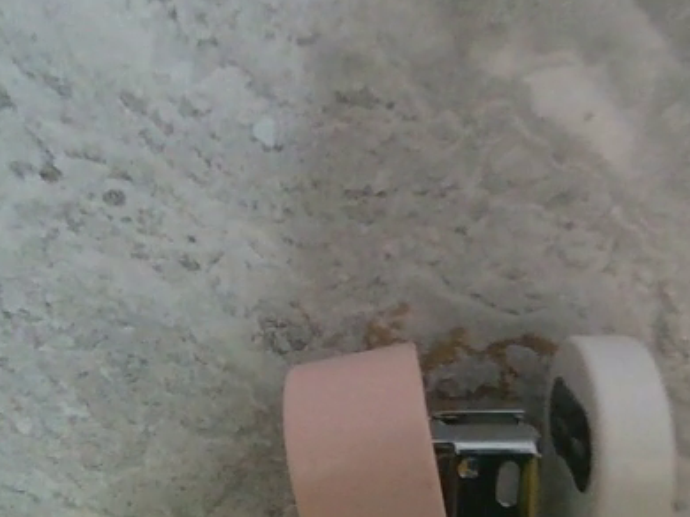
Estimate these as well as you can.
### Please report the distance between the lens and the surface at (57, 243).
(a) 0.05m (b) 0.09m
b

### In this picture, how far from the camera is the surface at (193, 271)?
(a) 0.18m (b) 0.09m
b

### depth of the surface at (436, 262)
(a) 0.09m (b) 0.18m
a

### For this image, determine the depth of the surface at (52, 54).
(a) 0.05m (b) 0.09m
b

### camera to the surface at (85, 363) distance pls
(a) 0.16m (b) 0.10m (c) 0.26m (d) 0.06m
b

### Calculate the distance from the surface at (436, 262) to the surface at (52, 54).
(a) 0.11m (b) 0.05m
b

### Find the distance between the surface at (137, 415) and the camera.
(a) 0.10m (b) 0.14m
a

